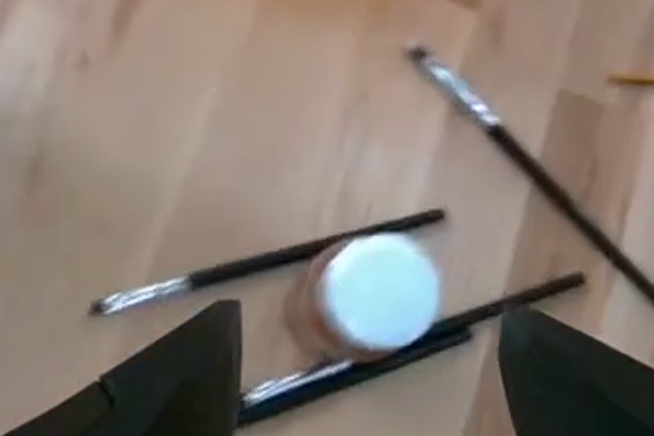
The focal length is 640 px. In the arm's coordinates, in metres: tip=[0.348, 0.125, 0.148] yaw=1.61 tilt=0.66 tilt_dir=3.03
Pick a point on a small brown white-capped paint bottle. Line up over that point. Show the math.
Small brown white-capped paint bottle: at (364, 303)
Spot straight below the gripper: (303, 393)
Offset right in the image ≈ 0.006 m
Offset up in the image ≈ 0.015 m
Image right, in the arm's axes = (cos(yaw), sin(yaw)) = (cos(1.61), sin(1.61)) = (-0.039, 0.999)
Image up, in the arm's axes = (-sin(yaw), cos(yaw)) = (-0.999, -0.039)
Move = offset right × image right + offset up × image up = 0.006 × (-0.039, 0.999) + 0.015 × (-0.999, -0.039) = (-0.015, 0.005) m
Target = tip + move = (0.348, 0.125) + (-0.015, 0.005) = (0.333, 0.130) m
Length of the move = √((-0.015)² + 0.005²) = 0.016 m
Already lined up (within 0.02 m)? 0.016 < 0.02, so yes
